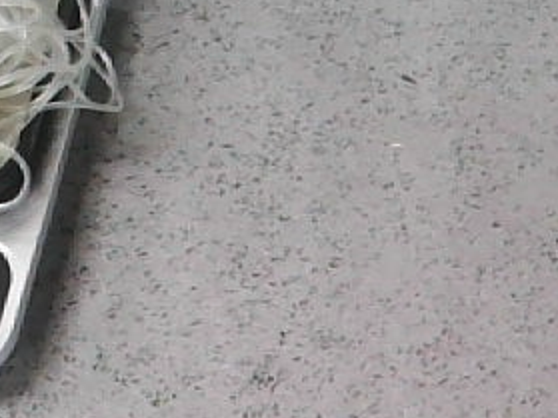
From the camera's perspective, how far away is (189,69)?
1.247ft

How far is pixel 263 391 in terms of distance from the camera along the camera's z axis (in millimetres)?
289

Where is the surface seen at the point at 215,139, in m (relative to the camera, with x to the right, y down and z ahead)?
(-0.022, -0.024, 0.356)

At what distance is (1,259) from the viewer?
0.301 metres

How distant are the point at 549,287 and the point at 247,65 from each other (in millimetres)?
146

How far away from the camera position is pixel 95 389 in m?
0.295

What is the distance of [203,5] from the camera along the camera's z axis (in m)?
0.403

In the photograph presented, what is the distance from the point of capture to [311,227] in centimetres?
32.7

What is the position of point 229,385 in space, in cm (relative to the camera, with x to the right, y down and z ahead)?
(-1.5, 5.2, 29.2)

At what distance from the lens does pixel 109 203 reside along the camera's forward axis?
1.117ft

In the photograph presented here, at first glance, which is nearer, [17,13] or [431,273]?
[431,273]

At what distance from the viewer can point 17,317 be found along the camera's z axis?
28.8 centimetres

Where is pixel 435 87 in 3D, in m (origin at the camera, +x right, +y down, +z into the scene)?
(0.058, -0.045, 0.364)

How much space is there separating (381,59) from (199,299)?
12.4cm

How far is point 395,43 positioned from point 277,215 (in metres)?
0.094

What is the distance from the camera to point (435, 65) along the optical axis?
14.64 inches

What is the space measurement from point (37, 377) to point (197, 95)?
12.3 centimetres

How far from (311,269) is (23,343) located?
9.0cm

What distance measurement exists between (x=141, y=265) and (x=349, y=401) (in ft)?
0.275
